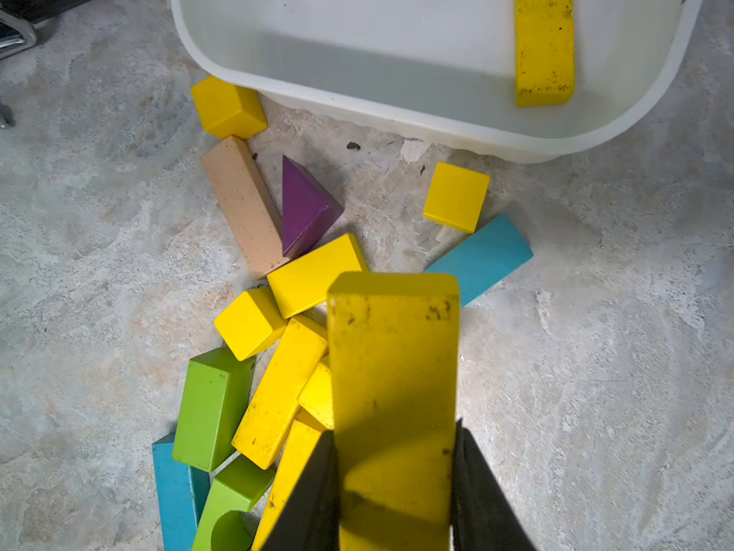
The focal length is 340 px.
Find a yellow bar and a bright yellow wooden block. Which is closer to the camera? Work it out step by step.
Yellow bar: pixel (533, 80), depth ≈ 19.8 cm
Bright yellow wooden block: pixel (393, 316), depth ≈ 7.3 cm
Compare the depths: 7.3 < 19.8
Closer: bright yellow wooden block
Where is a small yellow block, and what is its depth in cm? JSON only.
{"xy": [250, 325], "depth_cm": 21.1}
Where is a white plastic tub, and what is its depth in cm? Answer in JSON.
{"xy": [373, 37], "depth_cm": 22.7}
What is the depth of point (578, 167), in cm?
20.8
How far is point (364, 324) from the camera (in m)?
0.074
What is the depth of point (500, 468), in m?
0.212
